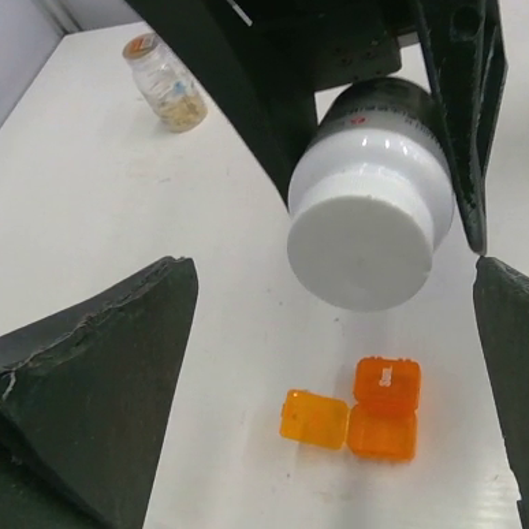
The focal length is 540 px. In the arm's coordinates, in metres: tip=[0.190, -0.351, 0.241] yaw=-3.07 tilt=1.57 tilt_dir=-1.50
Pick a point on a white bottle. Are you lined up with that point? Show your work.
White bottle: pixel (372, 201)
Where the gripper would land if it went straight down: (331, 271)
Gap right in the picture ≈ 0.016 m
Gap up in the picture ≈ 0.007 m
Picture right, in the arm's axes = (cos(yaw), sin(yaw)) = (cos(-3.07), sin(-3.07)) = (-0.997, -0.072)
Picture up, in the arm's axes = (-sin(yaw), cos(yaw)) = (0.072, -0.997)
Move = gap right × picture right + gap up × picture up = 0.016 × (-0.997, -0.072) + 0.007 × (0.072, -0.997) = (-0.015, -0.008) m
New position = tip + move = (0.190, -0.351) + (-0.015, -0.008) = (0.175, -0.359) m
Length of the move = √((-0.015)² + (-0.008)²) = 0.017 m
Lined up (within 0.02 m)? 0.017 < 0.02, so yes
